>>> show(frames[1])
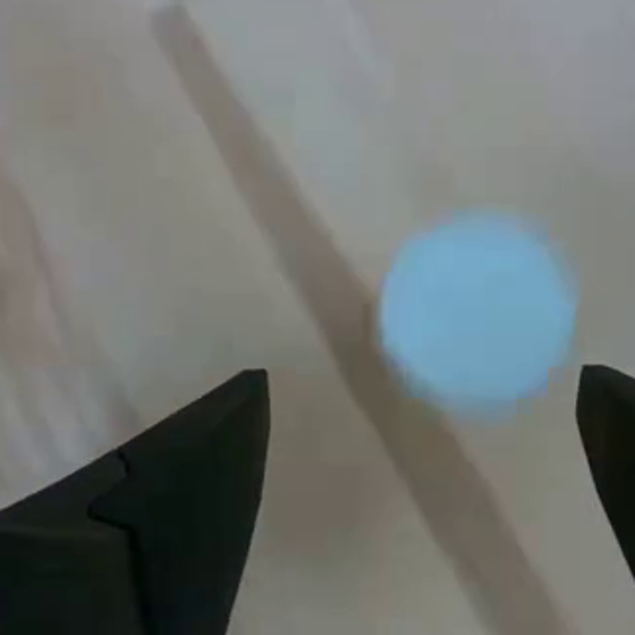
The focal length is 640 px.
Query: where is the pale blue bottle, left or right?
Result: Right.
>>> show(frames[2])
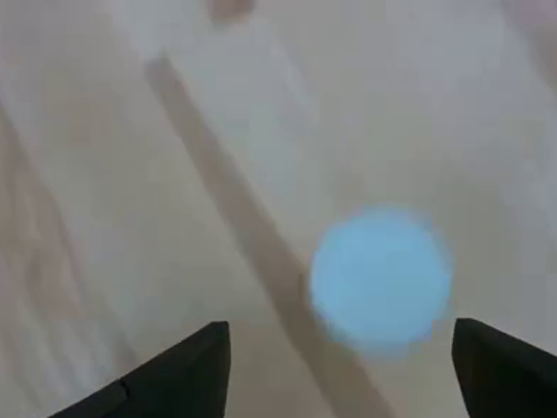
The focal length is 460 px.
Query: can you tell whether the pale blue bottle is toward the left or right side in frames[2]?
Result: Right.
